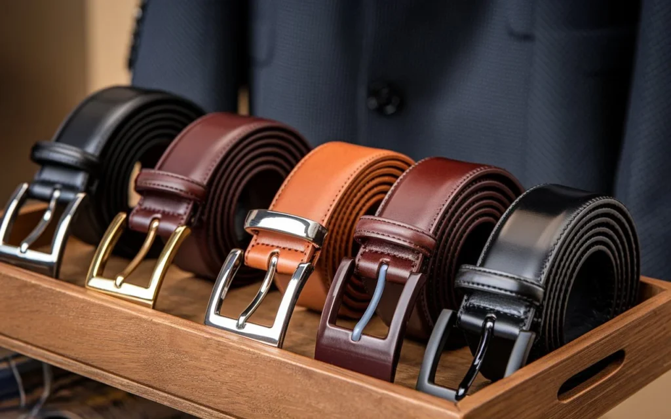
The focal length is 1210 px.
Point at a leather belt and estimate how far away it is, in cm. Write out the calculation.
Position in the image: (201, 197)
Endpoints: (105, 291), (278, 122)
Size in pixels = √((278 − 105)² + (291 − 122)²) = 242 px
Physical size ≈ 12.1 cm
Distance from the camera = focal length × physical size ÷ size in pixels = 1210 × 12.1 ÷ 242 = 60.5 cm
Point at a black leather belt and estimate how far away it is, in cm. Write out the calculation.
Position in the image: (540, 283)
Endpoints: (421, 390), (622, 207)
Size in pixels = √((622 − 421)² + (390 − 207)²) = 272 px
Physical size ≈ 11.3 cm
Distance from the camera = focal length × physical size ÷ size in pixels = 1210 × 11.3 ÷ 272 = 50.3 cm
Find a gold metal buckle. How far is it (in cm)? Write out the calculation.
Position in the image: (120, 278)
Endpoints: (90, 289), (191, 230)
Size in pixels = √((191 − 90)² + (289 − 230)²) = 117 px
Physical size ≈ 5.5 cm
Distance from the camera = focal length × physical size ÷ size in pixels = 1210 × 5.5 ÷ 117 = 56.9 cm
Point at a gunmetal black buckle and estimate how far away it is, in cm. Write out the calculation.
Position in the image: (477, 359)
Endpoints: (419, 370), (535, 336)
Size in pixels = √((535 − 419)² + (370 − 336)²) = 121 px
Physical size ≈ 4.8 cm
Distance from the camera = focal length × physical size ÷ size in pixels = 1210 × 4.8 ÷ 121 = 48.0 cm
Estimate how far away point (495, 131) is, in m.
0.699
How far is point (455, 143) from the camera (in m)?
0.719
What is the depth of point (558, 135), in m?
0.655
